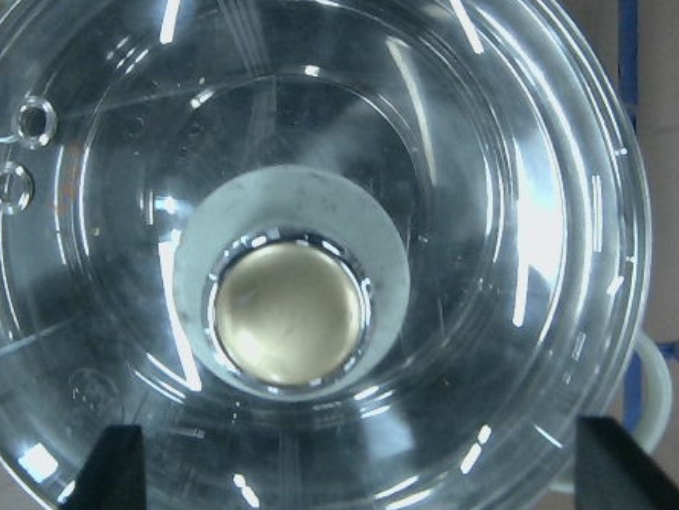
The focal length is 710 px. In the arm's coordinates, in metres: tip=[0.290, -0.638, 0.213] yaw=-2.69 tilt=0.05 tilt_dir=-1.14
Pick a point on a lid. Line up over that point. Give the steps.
Lid: pixel (287, 197)
Where the gripper would land: (347, 391)
Error right in the picture: about -0.015 m
Error up in the picture: about 0.051 m
Picture right, in the arm's axes = (cos(yaw), sin(yaw)) = (cos(-2.69), sin(-2.69)) = (-0.900, -0.436)
Picture up, in the arm's axes = (-sin(yaw), cos(yaw)) = (0.436, -0.900)
Move = error right * picture right + error up * picture up = -0.015 * (-0.900, -0.436) + 0.051 * (0.436, -0.900) = (0.036, -0.039) m
Goal = tip + move = (0.290, -0.638) + (0.036, -0.039) = (0.326, -0.677) m
Distance to move = sqrt(0.036^2 + (-0.039)^2) = 0.053 m
Lined up before moving (within 0.02 m)? 0.053 >= 0.02, so no
